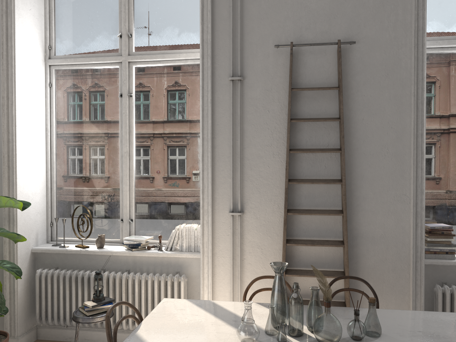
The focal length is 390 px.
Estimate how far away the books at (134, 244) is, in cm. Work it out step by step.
Edge pixels: (123, 243), (148, 244)
Actual size ≈ 25.6 cm
Size in pixels = √((148 - 123)² + (244 - 243)²) = 25 px
Distance = focal length · actual size / size in pixels = 390 · 25.6 / 25 = 399.4 cm
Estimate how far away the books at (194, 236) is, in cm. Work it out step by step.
Edge pixels: (194, 223), (193, 251)
Actual size ≈ 27.5 cm
Size in pixels = √((194 - 193)² + (251 - 223)²) = 28 px
Distance = focal length · actual size / size in pixels = 390 · 27.5 / 28 = 383.0 cm
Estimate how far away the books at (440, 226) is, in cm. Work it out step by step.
Edge pixels: (424, 226), (452, 226)
Actual size ≈ 24.9 cm
Size in pixels = 452 - 424 = 28 px
Distance = focal length · actual size / size in pixels = 390 · 24.9 / 28 = 346.8 cm
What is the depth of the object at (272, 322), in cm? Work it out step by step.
Edge pixels: (274, 306), (269, 335)
Actual size ≈ 17.3 cm
Size in pixels = √((274 - 269)² + (335 - 306)²) = 29 px
Distance = focal length · actual size / size in pixels = 390 · 17.3 / 29 = 232.7 cm
